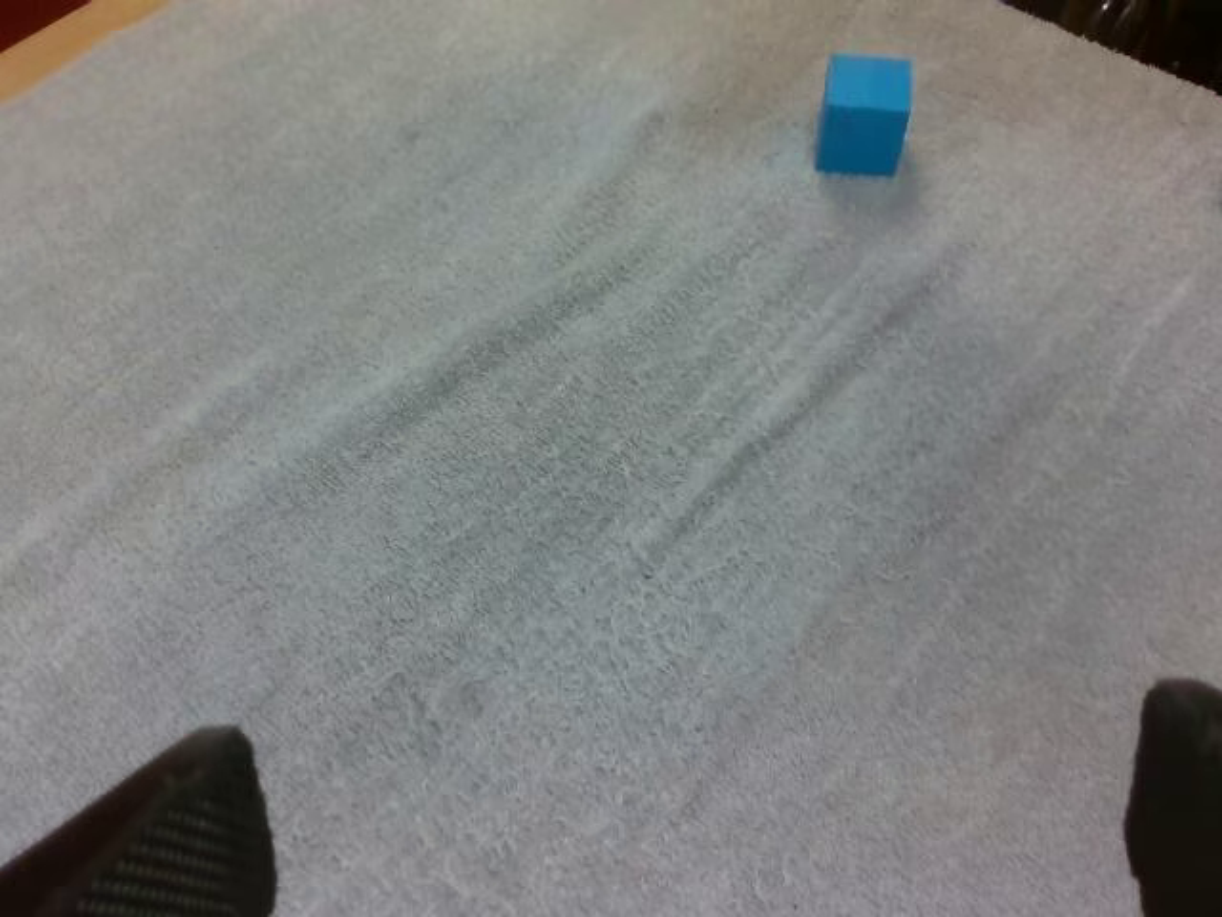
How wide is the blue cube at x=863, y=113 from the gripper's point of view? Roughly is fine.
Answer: 39 mm.
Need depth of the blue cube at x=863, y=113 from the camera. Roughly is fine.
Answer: 533 mm.
